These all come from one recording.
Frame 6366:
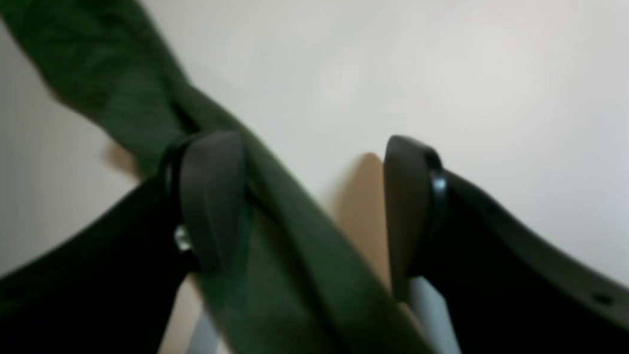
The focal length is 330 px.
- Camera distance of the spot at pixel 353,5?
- 0.137 m
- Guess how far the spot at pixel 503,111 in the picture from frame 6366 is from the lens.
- 0.112 m
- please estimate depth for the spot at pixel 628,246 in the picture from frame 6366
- 0.097 m
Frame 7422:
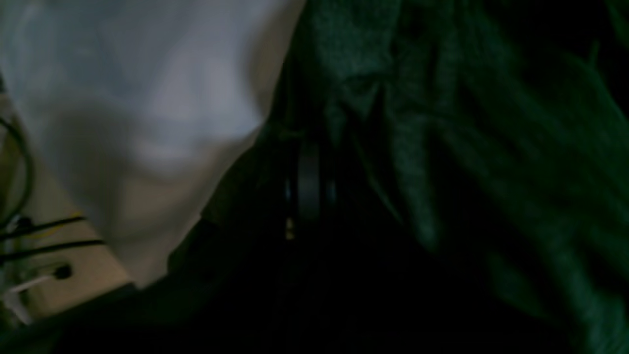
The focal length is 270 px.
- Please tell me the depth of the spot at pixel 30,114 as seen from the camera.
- 0.160 m
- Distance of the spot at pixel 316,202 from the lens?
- 0.089 m
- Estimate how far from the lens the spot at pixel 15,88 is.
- 0.162 m
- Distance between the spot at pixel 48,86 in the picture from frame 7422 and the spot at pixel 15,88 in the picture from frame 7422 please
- 0.029 m
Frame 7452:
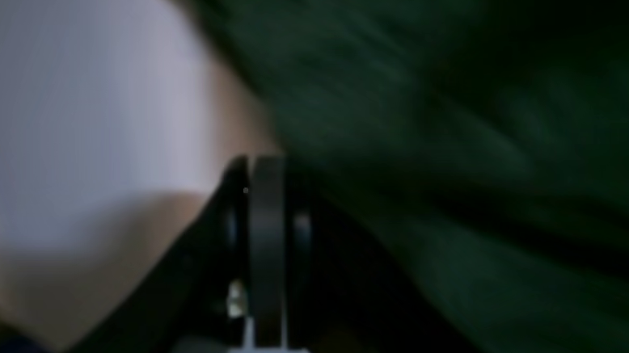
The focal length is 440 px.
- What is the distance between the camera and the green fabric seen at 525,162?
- 0.131 m
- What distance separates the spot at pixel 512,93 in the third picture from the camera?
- 0.131 m
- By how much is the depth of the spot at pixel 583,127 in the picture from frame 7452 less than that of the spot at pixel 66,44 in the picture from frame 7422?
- 0.023 m
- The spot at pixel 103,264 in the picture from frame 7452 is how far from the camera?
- 0.159 m
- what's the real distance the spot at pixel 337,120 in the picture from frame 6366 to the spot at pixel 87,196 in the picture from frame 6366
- 0.135 m
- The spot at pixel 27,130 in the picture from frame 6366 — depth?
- 0.188 m
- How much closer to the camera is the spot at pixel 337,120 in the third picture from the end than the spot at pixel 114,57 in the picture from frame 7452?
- 0.025 m
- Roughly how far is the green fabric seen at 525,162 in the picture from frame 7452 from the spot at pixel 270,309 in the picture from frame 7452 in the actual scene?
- 0.086 m
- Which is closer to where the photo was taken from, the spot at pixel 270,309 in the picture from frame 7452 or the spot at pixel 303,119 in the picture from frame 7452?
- The spot at pixel 270,309 in the picture from frame 7452
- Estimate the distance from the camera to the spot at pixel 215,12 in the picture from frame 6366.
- 0.159 m
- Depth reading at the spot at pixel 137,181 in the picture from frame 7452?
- 0.155 m
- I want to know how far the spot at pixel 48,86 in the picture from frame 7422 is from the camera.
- 0.155 m
